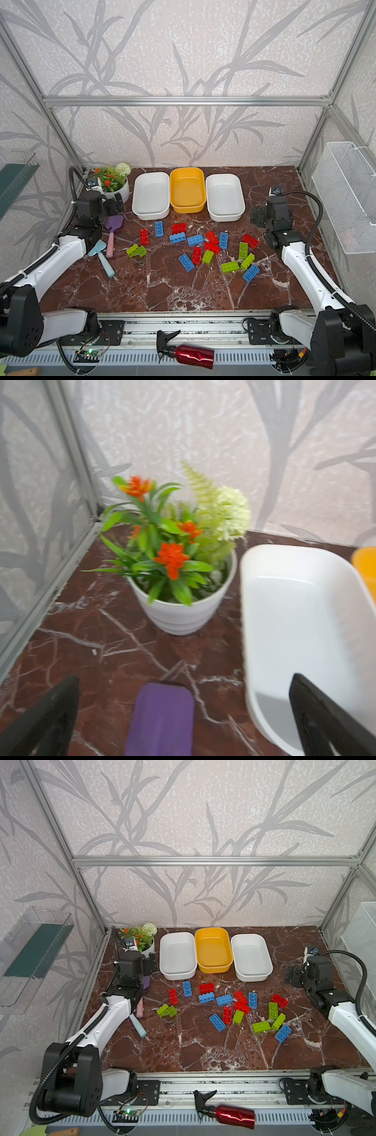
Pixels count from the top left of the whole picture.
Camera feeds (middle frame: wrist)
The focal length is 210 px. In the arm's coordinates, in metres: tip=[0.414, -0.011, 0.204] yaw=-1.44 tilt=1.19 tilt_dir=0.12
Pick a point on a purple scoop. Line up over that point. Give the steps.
Purple scoop: at (161, 719)
Going straight down, the gripper lands at: (177, 734)
Gap right in the picture ≈ -0.018 m
Gap up in the picture ≈ 0.014 m
Picture right, in the arm's axes = (cos(yaw), sin(yaw)) = (cos(-1.44), sin(-1.44)) = (0.130, -0.991)
Picture up, in the arm's axes = (-sin(yaw), cos(yaw)) = (0.991, 0.130)
Move = gap right × picture right + gap up × picture up = -0.018 × (0.130, -0.991) + 0.014 × (0.991, 0.130) = (0.012, 0.020) m
New position = tip + move = (0.414, -0.011) + (0.012, 0.020) = (0.426, 0.009) m
Length of the move = √(0.012² + 0.020²) = 0.023 m
Lined up before the move (within 0.02 m)? 0.023 ≥ 0.02, so no
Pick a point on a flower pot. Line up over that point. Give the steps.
Flower pot: at (182, 614)
Going straight down, the gripper lands at: (177, 734)
Gap right in the picture ≈ 0.003 m
Gap up in the picture ≈ 0.089 m
Picture right, in the arm's axes = (cos(yaw), sin(yaw)) = (cos(-1.44), sin(-1.44)) = (0.130, -0.991)
Picture up, in the arm's axes = (-sin(yaw), cos(yaw)) = (0.991, 0.130)
Move = gap right × picture right + gap up × picture up = 0.003 × (0.130, -0.991) + 0.089 × (0.991, 0.130) = (0.089, 0.009) m
New position = tip + move = (0.414, -0.011) + (0.089, 0.009) = (0.503, -0.002) m
Length of the move = √(0.089² + 0.009²) = 0.089 m
Lined up before the move (within 0.02 m)? 0.089 ≥ 0.02, so no
